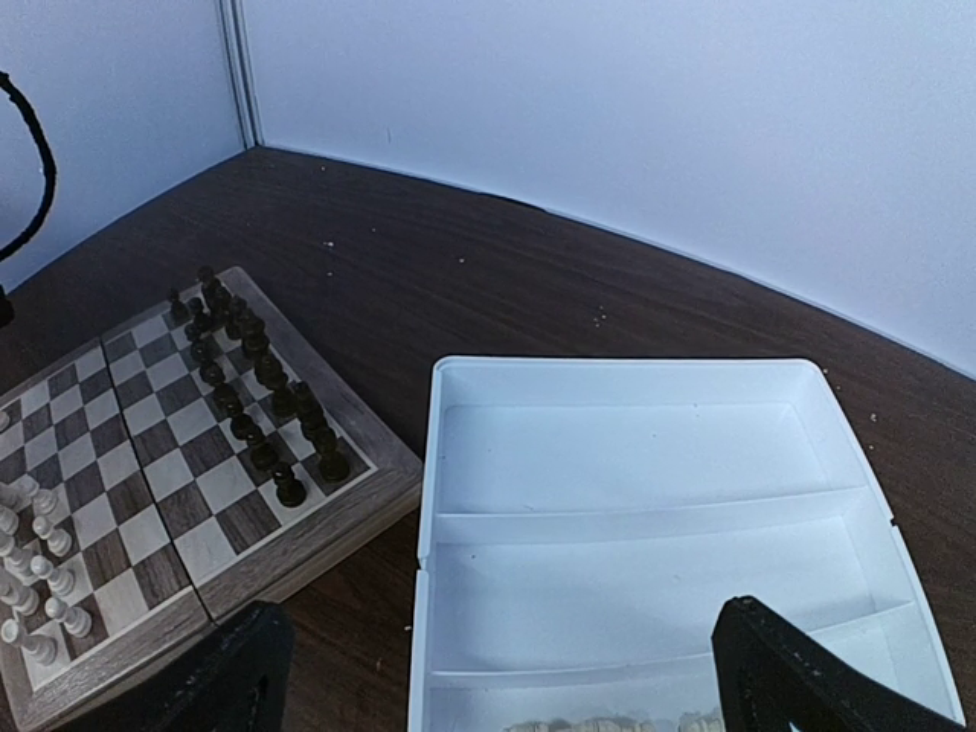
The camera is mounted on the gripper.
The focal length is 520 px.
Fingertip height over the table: 6.2 in
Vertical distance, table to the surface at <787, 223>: 2.4 in
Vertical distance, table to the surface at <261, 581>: 1.0 in
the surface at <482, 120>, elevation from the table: 3.2 in
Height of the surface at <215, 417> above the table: 1.0 in
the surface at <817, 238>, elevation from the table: 2.3 in
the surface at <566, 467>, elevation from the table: 0.0 in
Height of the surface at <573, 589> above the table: 0.0 in
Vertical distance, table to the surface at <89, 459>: 1.0 in
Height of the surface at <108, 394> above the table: 1.0 in
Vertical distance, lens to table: 10.3 in
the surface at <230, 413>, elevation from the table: 1.1 in
